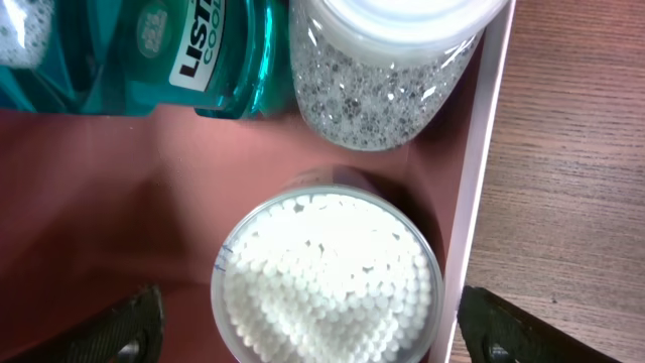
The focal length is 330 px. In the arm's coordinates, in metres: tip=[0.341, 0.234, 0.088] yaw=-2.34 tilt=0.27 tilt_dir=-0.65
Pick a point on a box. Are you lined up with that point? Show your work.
Box: pixel (131, 191)
Where the gripper would land: (321, 270)
Gap right in the picture ≈ -0.117 m
Gap up in the picture ≈ 0.010 m
Picture right, in the arm's axes = (cos(yaw), sin(yaw)) = (cos(-2.34), sin(-2.34)) = (-0.696, -0.718)
Picture up, in the arm's axes = (-sin(yaw), cos(yaw)) = (0.718, -0.696)
Move = gap right × picture right + gap up × picture up = -0.117 × (-0.696, -0.718) + 0.010 × (0.718, -0.696) = (0.089, 0.077) m
Goal = tip + move = (0.341, 0.234) + (0.089, 0.077) = (0.430, 0.311) m
Length of the move = √(0.089² + 0.077²) = 0.118 m
Lined up (within 0.02 m)? 0.118 ≥ 0.02, so no
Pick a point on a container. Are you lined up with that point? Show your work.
Container: pixel (312, 186)
Where the gripper would land: (321, 270)
Gap right in the picture ≈ -0.003 m
Gap up in the picture ≈ 0.030 m
Picture right, in the arm's axes = (cos(yaw), sin(yaw)) = (cos(-2.34), sin(-2.34)) = (-0.696, -0.718)
Picture up, in the arm's axes = (-sin(yaw), cos(yaw)) = (0.718, -0.696)
Move = gap right × picture right + gap up × picture up = -0.003 × (-0.696, -0.718) + 0.030 × (0.718, -0.696) = (0.024, -0.019) m
Goal = tip + move = (0.341, 0.234) + (0.024, -0.019) = (0.365, 0.215) m
Length of the move = √(0.024² + (-0.019)²) = 0.031 m
Lined up (within 0.02 m)? 0.031 ≥ 0.02, so no
